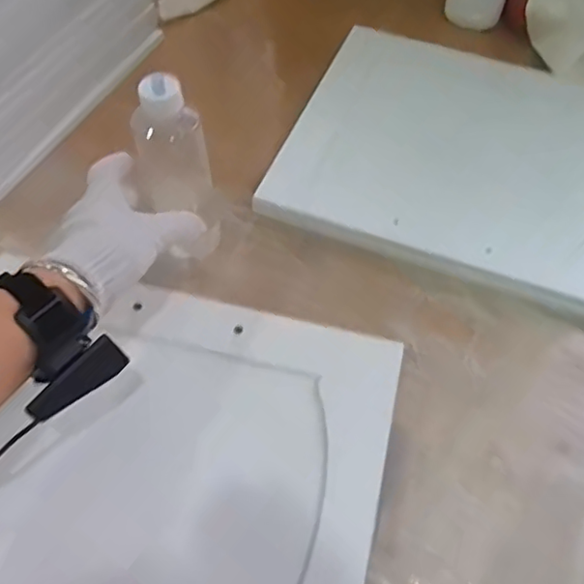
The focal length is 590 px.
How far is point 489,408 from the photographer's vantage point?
0.52m

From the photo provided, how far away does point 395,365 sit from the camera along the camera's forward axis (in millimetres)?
520

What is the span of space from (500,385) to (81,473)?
0.36m

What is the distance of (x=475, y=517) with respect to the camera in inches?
18.33

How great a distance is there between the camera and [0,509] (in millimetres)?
460

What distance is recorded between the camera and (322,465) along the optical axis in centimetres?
47.6

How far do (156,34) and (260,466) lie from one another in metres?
0.57

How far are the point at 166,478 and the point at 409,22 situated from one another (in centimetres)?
80.6

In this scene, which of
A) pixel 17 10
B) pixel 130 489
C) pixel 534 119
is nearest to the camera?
pixel 130 489

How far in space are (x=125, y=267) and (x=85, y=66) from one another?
1.203 ft

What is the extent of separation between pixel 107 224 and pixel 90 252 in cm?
2.6

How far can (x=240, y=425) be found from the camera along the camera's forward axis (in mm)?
503

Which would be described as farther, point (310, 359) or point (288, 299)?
point (288, 299)

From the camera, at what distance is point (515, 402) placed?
0.52 m

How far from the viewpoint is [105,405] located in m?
0.51

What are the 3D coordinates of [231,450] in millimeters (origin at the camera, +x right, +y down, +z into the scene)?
(-49, 129, 495)

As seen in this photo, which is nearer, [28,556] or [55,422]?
[28,556]

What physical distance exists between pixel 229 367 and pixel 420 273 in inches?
8.13

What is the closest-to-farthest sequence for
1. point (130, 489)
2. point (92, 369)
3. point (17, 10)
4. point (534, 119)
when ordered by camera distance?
1. point (92, 369)
2. point (130, 489)
3. point (17, 10)
4. point (534, 119)

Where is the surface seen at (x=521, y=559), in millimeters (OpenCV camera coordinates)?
(172, 200, 444)

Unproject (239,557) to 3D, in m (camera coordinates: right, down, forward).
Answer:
(-0.038, 0.196, 0.450)

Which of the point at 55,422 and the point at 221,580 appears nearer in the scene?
the point at 221,580

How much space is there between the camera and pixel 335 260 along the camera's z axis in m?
0.59
